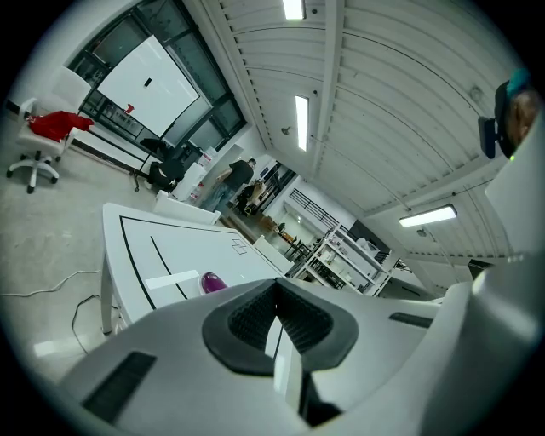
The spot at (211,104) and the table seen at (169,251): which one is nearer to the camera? The table seen at (169,251)
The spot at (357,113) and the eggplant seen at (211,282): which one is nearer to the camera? The eggplant seen at (211,282)
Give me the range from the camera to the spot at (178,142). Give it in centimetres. ~211.5 centimetres
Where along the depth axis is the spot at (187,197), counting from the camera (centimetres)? ~251.2 centimetres
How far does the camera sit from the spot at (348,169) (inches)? ~95.5 inches
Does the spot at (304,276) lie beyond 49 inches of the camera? Yes
